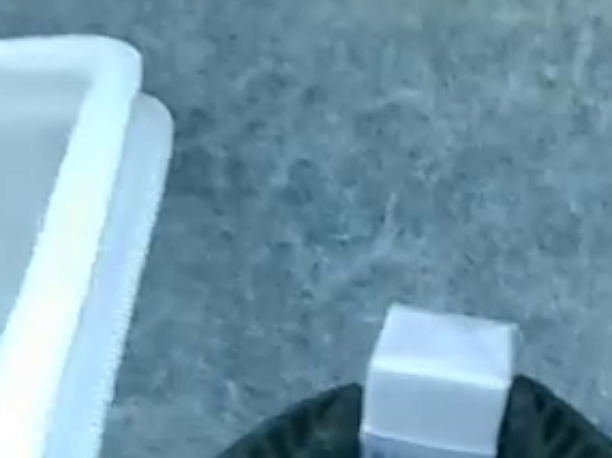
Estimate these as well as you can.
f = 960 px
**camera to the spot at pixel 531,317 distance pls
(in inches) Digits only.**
8.4

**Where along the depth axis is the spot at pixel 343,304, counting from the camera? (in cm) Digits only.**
23.1

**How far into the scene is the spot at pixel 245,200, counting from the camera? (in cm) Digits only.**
24.2

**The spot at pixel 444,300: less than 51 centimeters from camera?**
Yes.

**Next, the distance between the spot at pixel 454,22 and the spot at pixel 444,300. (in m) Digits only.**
0.064

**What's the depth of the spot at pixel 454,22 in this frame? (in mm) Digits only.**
220

